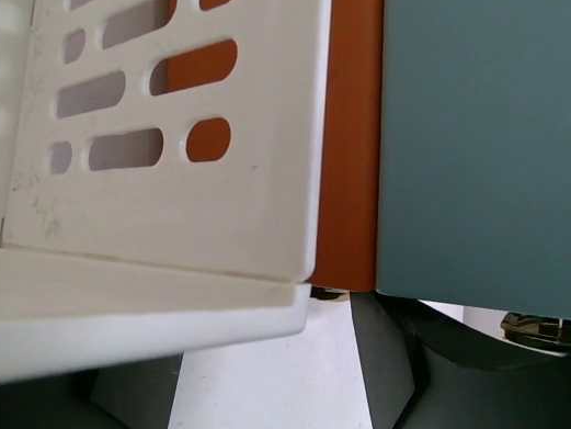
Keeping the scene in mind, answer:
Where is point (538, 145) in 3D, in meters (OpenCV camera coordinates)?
(0.047, -0.013, 0.079)

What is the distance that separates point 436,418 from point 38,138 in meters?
0.097

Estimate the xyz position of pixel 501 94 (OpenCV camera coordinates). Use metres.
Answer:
(0.042, -0.023, 0.083)

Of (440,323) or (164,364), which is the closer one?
(440,323)

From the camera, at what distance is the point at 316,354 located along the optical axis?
228mm

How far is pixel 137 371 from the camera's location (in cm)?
9.6

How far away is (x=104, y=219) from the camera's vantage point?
7.8 cm

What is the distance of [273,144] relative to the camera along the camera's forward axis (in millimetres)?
57

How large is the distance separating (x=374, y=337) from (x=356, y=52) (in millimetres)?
67

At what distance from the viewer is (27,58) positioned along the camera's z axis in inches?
4.10

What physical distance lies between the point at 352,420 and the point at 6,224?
0.776ft

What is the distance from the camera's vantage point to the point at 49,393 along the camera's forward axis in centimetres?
6.1

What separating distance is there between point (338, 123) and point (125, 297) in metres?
0.060

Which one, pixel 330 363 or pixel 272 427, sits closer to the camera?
pixel 272 427

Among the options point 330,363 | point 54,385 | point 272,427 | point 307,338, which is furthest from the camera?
point 330,363

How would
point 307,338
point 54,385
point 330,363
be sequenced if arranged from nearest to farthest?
point 54,385, point 307,338, point 330,363

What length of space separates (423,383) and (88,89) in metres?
0.087

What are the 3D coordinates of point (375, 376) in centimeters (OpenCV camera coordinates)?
(2.2, 4.0, 10.3)

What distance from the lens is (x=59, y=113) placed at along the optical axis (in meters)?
0.095

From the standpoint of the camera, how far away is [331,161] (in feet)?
0.327

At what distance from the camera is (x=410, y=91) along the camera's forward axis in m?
0.092

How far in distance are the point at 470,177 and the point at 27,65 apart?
0.345 feet

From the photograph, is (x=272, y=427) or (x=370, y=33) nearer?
(x=370, y=33)
